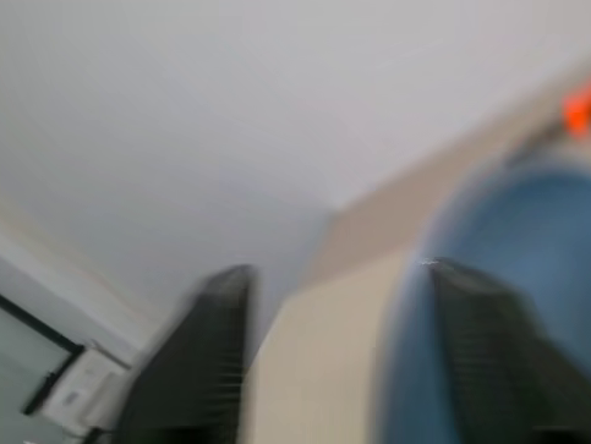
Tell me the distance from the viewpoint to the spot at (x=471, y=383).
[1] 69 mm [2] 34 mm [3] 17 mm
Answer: [1] 69 mm
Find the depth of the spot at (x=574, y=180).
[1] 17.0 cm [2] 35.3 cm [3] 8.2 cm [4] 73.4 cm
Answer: [1] 17.0 cm
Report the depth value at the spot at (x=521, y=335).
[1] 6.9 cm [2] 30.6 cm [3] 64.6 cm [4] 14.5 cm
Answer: [1] 6.9 cm
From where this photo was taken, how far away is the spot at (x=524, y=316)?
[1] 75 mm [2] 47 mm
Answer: [1] 75 mm
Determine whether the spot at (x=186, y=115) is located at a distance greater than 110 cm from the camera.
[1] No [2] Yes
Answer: [1] No
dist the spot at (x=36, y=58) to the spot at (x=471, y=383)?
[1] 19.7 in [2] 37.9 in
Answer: [2] 37.9 in
